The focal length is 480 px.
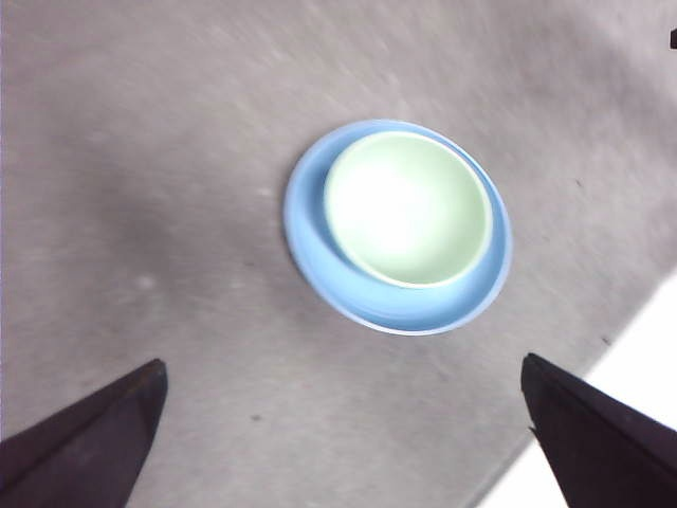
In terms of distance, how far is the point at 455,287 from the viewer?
0.427 m

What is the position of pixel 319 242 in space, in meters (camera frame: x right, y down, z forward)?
(-0.023, -0.010, 0.418)

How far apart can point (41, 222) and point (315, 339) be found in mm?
237

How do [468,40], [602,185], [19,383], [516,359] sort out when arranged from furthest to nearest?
[468,40], [602,185], [516,359], [19,383]

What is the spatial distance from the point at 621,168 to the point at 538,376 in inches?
19.58

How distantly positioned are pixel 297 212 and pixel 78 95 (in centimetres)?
22.3

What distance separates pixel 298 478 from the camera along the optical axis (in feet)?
1.162

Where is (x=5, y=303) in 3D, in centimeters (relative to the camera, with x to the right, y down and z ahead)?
(-25.3, 3.6, 35.8)

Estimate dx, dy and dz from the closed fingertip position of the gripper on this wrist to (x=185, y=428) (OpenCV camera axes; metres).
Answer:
(-0.118, 0.097, 0.228)

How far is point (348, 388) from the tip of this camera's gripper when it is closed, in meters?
0.272

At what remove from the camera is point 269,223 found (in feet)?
1.385

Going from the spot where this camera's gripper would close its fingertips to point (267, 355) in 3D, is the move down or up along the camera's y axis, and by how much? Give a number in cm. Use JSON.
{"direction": "down", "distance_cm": 5.0}

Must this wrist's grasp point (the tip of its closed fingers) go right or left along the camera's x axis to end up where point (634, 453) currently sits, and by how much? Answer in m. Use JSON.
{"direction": "right", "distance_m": 0.047}

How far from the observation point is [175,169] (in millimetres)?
422

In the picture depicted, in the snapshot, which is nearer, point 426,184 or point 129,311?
point 129,311

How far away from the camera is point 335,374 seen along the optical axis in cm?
38.6

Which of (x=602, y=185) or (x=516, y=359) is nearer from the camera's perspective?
(x=516, y=359)

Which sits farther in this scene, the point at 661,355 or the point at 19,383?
the point at 661,355

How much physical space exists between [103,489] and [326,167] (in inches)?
14.34

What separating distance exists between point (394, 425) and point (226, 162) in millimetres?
268

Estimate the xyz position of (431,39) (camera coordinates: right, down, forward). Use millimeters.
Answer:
(93, -238, 533)

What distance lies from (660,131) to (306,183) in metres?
0.424

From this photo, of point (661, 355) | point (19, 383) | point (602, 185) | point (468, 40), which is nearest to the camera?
point (19, 383)

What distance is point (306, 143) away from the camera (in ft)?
1.506

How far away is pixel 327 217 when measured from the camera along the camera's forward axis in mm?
392

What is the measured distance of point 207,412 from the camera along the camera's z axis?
0.358 m

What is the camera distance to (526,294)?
0.448 m
